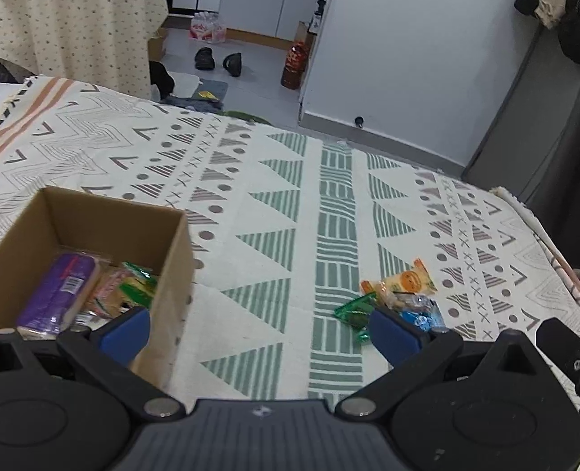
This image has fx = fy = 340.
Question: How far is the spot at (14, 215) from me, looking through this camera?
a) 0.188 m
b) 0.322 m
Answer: b

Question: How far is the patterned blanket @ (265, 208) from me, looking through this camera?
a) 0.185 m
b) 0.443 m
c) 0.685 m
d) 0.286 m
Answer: b

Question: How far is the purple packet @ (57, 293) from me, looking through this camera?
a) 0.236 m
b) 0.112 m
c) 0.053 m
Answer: a

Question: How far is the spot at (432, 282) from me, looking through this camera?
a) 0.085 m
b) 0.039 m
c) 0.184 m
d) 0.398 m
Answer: d

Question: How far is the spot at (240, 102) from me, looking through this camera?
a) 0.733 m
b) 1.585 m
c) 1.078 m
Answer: b

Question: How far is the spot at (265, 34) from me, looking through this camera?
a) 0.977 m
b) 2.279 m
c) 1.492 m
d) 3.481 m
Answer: b

